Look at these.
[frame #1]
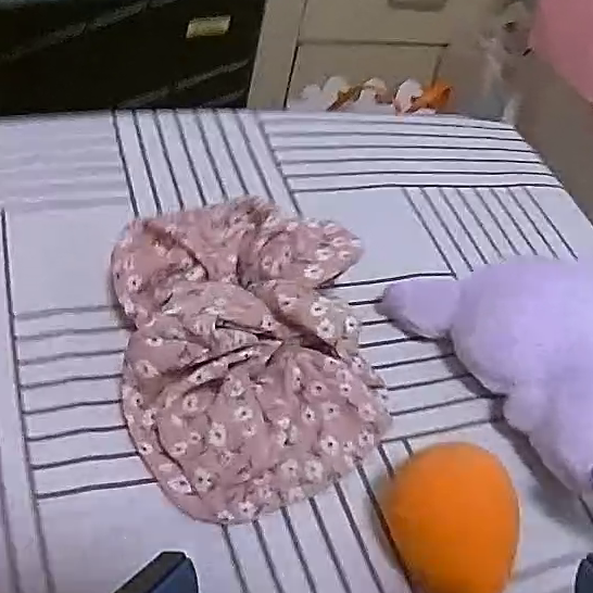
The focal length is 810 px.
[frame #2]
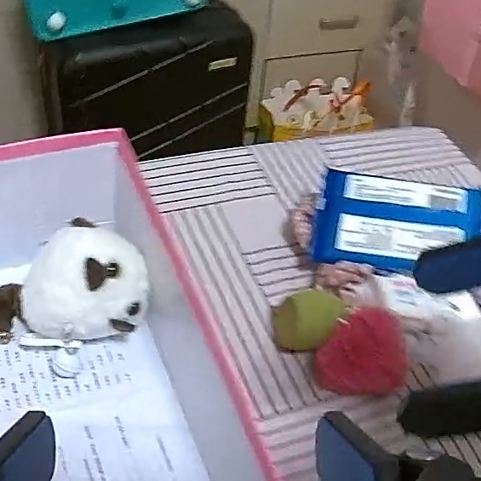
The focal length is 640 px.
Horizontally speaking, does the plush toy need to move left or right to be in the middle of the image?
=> Right.
